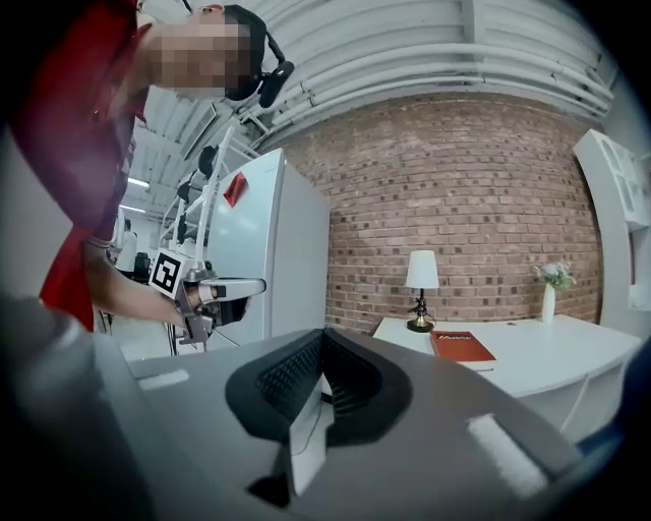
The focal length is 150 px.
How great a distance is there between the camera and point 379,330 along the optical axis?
0.677 meters

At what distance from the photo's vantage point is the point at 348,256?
3.362ft

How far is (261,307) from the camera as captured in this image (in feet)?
1.682

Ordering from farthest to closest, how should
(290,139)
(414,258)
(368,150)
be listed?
1. (290,139)
2. (368,150)
3. (414,258)

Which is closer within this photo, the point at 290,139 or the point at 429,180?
the point at 429,180

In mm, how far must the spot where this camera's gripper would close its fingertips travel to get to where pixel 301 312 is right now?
678

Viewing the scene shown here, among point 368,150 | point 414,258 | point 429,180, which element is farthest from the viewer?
point 368,150

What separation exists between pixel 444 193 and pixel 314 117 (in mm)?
1481

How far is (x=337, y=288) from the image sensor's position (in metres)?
1.037

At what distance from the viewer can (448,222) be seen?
0.748m

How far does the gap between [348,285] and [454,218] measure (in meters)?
0.773

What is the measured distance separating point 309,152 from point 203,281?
1.507 metres

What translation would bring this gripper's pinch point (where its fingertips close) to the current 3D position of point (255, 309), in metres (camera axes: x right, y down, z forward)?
(-0.246, 0.148, 0.418)

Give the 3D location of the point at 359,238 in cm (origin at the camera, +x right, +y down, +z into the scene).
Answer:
(23.0, -11.0, 100.2)

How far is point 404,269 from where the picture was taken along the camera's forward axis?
849mm

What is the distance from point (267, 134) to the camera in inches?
57.24

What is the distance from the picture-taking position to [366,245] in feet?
3.192

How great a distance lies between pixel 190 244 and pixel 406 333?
72.55 inches

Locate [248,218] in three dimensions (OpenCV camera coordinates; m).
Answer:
(-0.312, -0.152, 0.590)

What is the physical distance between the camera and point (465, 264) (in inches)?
26.88

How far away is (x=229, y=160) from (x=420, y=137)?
142.8 centimetres

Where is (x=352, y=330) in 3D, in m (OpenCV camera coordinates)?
(0.182, 0.492, 0.948)

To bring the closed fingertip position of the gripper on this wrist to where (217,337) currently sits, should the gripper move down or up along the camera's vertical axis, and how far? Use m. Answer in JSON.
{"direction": "down", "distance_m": 0.363}

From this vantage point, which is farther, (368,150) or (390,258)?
(368,150)

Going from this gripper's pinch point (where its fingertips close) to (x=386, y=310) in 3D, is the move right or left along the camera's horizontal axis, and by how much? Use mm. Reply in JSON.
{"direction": "right", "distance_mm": 378}

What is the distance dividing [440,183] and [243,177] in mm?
1115

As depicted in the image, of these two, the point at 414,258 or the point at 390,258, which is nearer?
the point at 414,258
